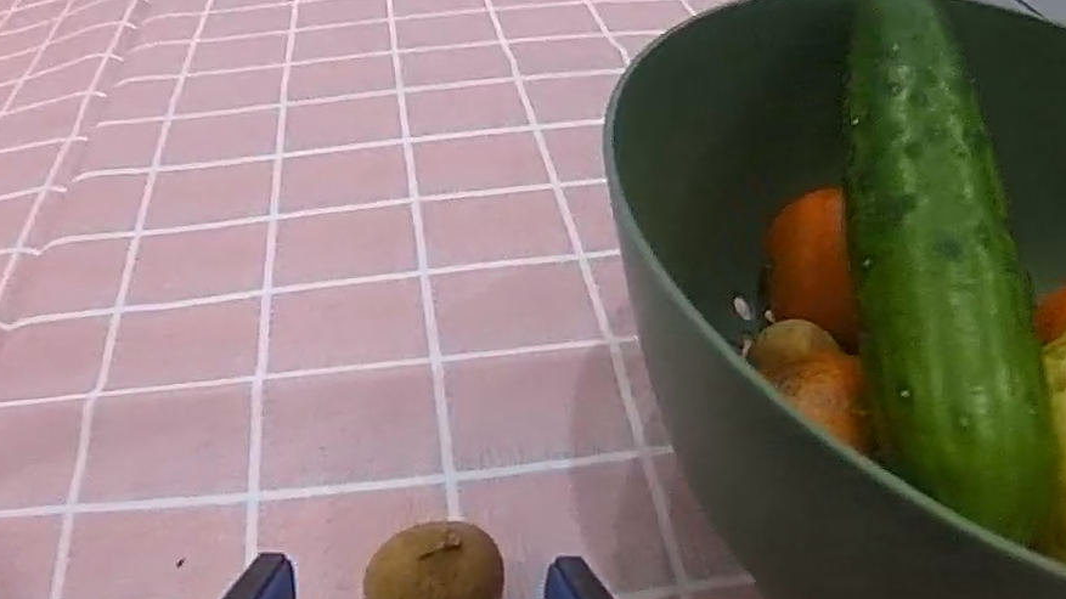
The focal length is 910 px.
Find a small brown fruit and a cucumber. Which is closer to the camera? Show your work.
Small brown fruit: at (432, 586), depth ≈ 16.6 cm
Cucumber: at (958, 389), depth ≈ 13.0 cm
Depths: 13.0 < 16.6
Answer: cucumber
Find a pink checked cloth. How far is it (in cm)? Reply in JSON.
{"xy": [189, 191], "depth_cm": 31.1}
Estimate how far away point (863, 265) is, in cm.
15.8
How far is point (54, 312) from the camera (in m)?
0.269
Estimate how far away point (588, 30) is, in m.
0.381
